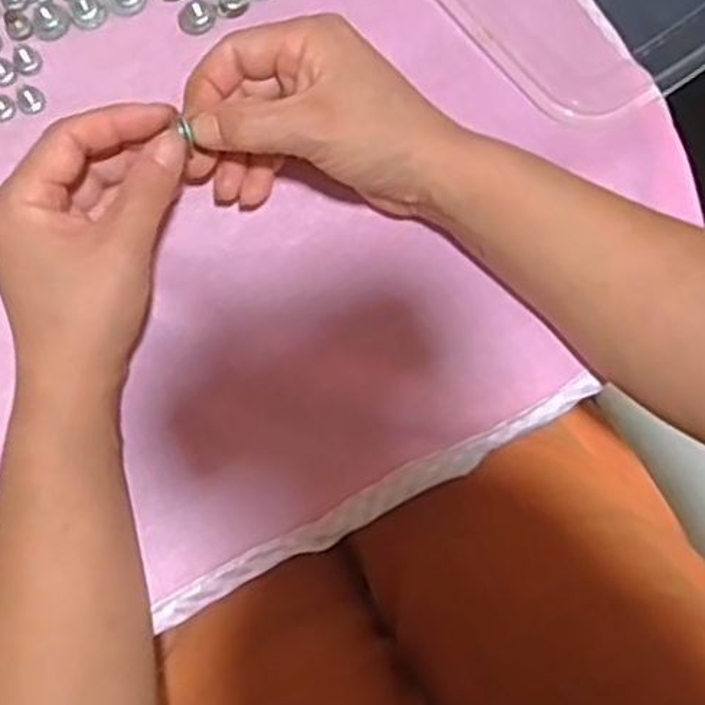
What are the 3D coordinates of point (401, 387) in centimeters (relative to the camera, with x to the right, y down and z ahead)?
(2.0, 1.4, 38.3)

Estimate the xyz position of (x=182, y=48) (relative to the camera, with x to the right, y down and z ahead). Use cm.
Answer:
(-8.1, -14.5, 41.7)

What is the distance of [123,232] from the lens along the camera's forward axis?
13.14 inches

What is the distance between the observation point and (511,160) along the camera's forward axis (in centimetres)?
35.9

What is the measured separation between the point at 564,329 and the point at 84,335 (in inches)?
7.65

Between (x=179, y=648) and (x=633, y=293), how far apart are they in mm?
253

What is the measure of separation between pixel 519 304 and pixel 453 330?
1.25 inches

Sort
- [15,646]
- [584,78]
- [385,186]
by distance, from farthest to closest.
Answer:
[584,78] > [385,186] > [15,646]

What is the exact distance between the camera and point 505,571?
1.401 ft

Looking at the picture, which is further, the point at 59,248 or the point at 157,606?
the point at 157,606

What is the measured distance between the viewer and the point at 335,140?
0.347m

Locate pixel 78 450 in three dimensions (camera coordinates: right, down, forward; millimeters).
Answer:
(-102, 35, 332)

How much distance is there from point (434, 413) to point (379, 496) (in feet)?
0.136

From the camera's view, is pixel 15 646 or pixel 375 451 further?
pixel 375 451

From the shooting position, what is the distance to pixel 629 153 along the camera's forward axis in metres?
0.407

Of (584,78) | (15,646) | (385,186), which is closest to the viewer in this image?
(15,646)

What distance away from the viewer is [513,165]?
1.176 feet

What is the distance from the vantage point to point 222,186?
0.380 metres

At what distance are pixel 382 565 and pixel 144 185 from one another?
217 mm

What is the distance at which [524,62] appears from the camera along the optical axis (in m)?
0.420

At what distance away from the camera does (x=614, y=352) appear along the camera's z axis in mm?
366

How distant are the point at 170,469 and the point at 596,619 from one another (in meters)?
0.203

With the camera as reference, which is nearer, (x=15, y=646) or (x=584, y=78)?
(x=15, y=646)
